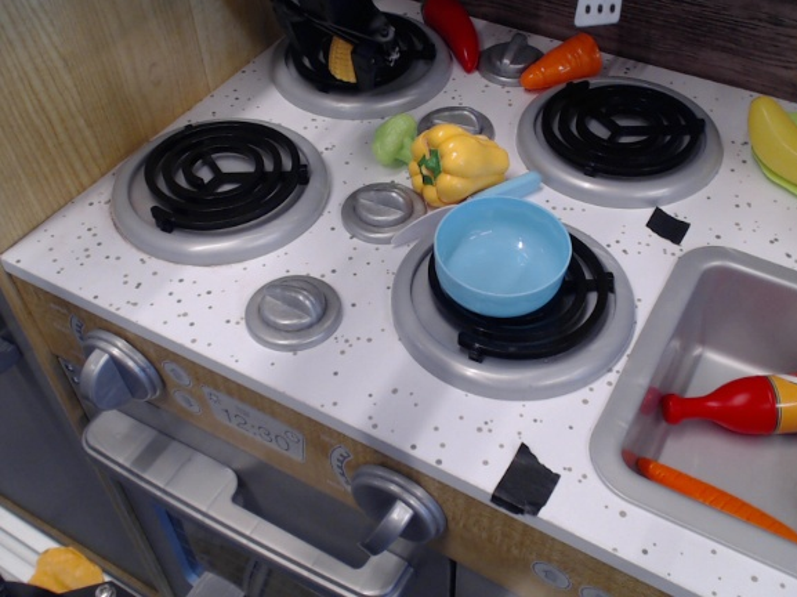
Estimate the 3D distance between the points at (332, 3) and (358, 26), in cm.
2.3
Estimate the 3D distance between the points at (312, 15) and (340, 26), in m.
0.02
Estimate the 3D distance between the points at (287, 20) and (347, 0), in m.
0.05
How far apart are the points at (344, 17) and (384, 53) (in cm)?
3.4
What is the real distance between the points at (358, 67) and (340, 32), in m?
0.03
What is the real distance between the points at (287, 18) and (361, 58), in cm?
6.0
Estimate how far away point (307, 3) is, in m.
0.53
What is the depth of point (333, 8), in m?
0.52
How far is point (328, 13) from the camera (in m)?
0.52
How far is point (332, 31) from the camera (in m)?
0.56
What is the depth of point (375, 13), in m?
0.54
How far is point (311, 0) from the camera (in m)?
0.52
